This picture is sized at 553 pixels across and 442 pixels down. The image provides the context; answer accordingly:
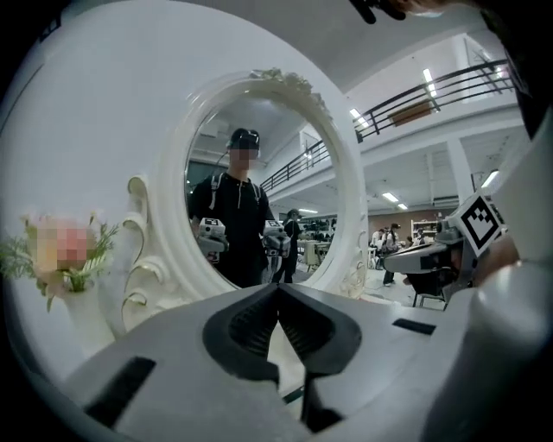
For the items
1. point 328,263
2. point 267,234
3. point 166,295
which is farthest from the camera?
point 328,263

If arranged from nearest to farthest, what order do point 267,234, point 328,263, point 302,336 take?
point 302,336 → point 267,234 → point 328,263

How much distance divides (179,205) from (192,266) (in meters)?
0.095

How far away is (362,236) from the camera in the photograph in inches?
16.82

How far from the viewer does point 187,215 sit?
190mm

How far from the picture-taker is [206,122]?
0.738 ft

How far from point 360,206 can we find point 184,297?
54.1 cm

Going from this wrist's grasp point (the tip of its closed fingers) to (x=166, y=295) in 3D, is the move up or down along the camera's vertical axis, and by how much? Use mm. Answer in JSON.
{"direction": "down", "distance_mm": 66}

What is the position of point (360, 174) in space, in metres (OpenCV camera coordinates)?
(0.396, -0.213, 0.536)

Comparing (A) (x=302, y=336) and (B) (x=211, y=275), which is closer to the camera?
(A) (x=302, y=336)

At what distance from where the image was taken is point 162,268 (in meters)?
0.149

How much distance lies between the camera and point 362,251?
1.413ft

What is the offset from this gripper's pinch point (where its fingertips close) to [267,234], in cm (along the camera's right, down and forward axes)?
(-3.0, -1.9, 20.2)

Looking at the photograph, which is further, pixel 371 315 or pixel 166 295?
pixel 166 295

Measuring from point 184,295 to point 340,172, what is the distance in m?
0.547

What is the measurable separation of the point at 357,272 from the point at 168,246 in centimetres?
52.3

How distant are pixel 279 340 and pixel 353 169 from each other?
22.02 inches

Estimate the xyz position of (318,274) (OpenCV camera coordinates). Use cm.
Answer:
(12.2, 15.9, 35.7)

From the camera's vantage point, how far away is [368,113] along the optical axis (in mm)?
2252

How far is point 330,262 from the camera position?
0.366 metres

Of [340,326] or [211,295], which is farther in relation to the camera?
[211,295]

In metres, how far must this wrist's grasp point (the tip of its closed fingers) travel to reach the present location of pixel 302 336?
0.049

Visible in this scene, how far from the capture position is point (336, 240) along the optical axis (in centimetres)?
40.5

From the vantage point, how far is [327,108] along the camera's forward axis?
0.367 m

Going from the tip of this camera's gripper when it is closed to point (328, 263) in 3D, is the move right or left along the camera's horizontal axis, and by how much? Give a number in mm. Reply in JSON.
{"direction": "right", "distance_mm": 149}

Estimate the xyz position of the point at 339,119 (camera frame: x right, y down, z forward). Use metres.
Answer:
(0.279, -0.450, 0.466)

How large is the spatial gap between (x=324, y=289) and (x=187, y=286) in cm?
30.7
